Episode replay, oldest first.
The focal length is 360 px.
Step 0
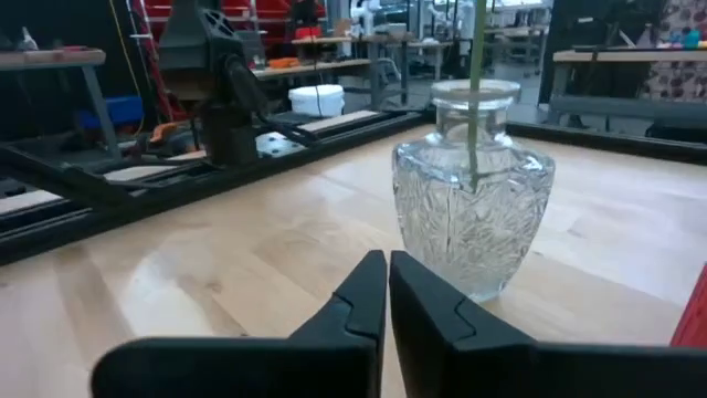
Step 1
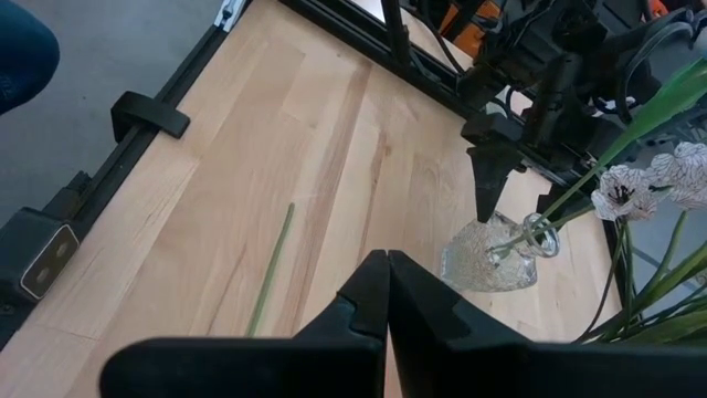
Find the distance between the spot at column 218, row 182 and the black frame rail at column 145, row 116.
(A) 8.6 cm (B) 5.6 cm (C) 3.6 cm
A
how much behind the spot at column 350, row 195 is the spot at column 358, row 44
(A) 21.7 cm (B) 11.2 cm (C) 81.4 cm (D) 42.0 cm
B
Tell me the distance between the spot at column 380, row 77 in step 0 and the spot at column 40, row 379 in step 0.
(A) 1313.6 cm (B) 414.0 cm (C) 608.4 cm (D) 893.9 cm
B
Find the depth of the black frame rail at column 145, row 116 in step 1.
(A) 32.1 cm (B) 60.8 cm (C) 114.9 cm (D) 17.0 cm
A
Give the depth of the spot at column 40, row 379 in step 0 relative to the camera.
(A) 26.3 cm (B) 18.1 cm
B
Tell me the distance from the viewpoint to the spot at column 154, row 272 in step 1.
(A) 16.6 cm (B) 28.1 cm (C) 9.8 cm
B
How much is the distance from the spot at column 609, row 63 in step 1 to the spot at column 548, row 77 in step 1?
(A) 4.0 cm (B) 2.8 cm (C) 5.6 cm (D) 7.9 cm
C
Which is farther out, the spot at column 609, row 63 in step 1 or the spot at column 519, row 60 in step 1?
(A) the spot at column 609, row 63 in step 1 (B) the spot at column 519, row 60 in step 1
B
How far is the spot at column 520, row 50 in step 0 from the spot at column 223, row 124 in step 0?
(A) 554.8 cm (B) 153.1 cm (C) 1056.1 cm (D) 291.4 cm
A
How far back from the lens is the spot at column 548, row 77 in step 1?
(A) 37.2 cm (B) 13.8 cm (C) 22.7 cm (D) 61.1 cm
A
